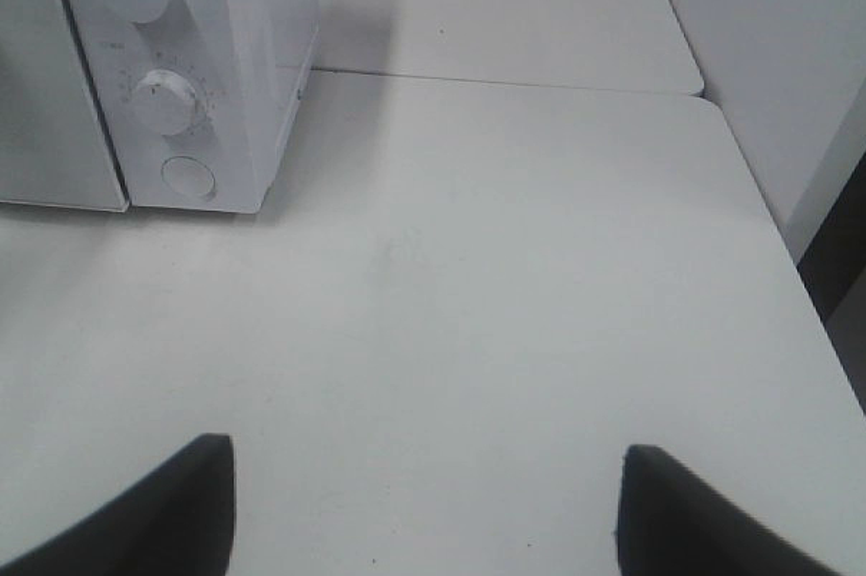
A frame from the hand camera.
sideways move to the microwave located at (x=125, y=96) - left by 18.9 centimeters
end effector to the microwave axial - 37.6 centimeters
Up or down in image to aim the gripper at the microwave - up
